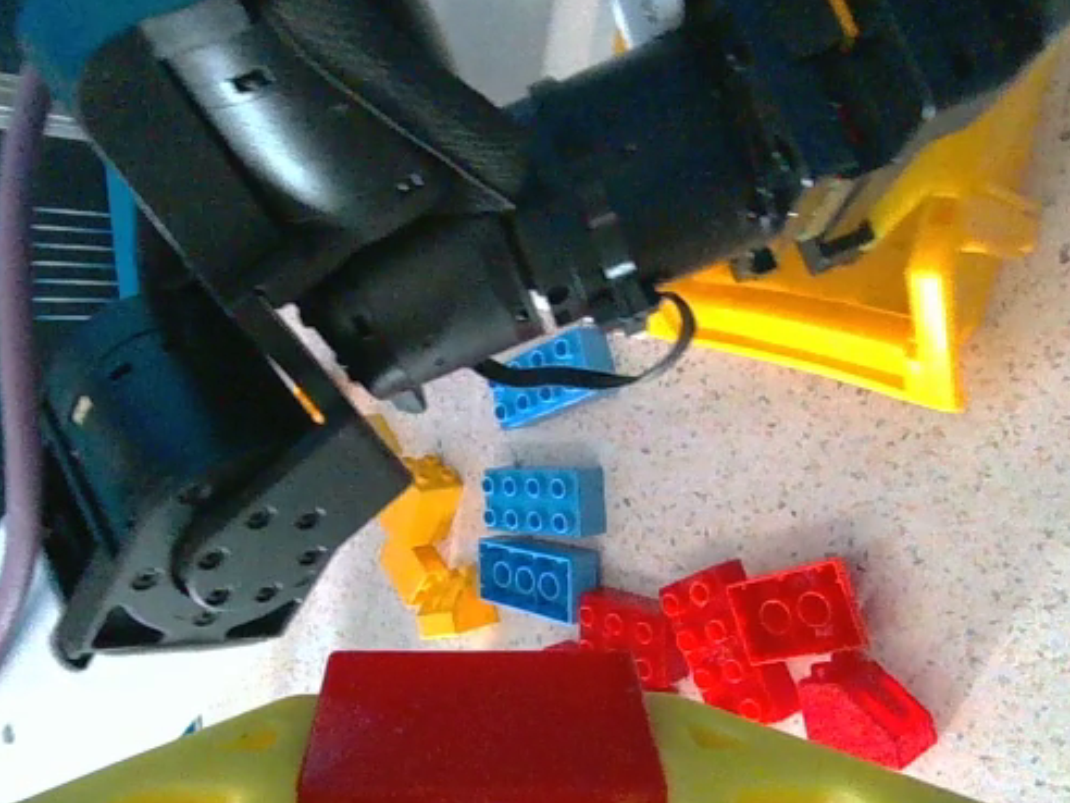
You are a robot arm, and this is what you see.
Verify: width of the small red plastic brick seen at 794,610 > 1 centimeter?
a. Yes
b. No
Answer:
a
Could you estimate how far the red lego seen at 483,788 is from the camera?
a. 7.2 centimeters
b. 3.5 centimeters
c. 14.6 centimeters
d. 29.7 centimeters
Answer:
a
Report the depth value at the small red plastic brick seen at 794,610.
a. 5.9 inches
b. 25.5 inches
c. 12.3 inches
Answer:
c
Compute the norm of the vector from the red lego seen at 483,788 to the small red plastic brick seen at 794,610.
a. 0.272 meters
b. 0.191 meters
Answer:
a
